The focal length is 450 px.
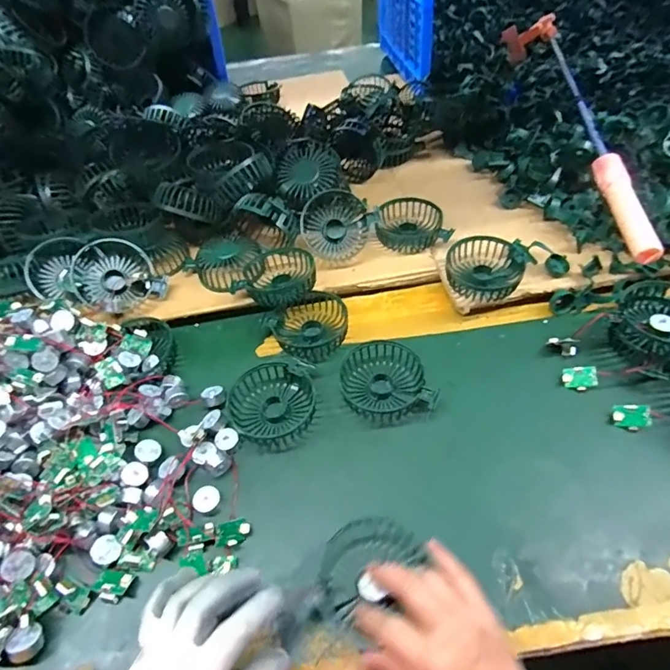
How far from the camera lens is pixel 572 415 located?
45.1cm

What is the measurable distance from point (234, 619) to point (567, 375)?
1.255 ft

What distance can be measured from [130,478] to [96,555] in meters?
0.069

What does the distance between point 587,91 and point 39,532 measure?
0.991 m

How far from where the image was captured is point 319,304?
573 millimetres

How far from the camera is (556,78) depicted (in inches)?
31.50

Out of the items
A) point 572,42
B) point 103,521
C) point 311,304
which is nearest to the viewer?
point 103,521

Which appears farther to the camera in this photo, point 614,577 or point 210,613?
point 614,577

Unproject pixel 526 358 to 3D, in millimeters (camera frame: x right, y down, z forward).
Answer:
(214, 26, 506)

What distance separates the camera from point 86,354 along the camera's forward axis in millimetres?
497

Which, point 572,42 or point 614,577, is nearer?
point 614,577

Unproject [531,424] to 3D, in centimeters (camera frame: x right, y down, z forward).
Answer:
(19.8, 9.0, 45.6)

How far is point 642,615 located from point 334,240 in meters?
0.481

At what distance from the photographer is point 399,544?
37.5 cm

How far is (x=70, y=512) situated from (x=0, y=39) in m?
0.752

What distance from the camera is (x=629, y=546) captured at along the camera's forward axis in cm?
36.8

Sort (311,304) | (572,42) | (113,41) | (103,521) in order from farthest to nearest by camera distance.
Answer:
1. (572,42)
2. (113,41)
3. (311,304)
4. (103,521)

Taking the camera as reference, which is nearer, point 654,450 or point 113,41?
point 654,450

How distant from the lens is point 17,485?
1.325 ft

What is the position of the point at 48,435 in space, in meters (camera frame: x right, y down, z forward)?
(-0.278, 0.097, 0.439)

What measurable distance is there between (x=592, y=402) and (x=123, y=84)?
2.891 feet

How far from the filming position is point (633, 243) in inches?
19.52

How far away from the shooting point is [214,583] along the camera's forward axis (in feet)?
1.037
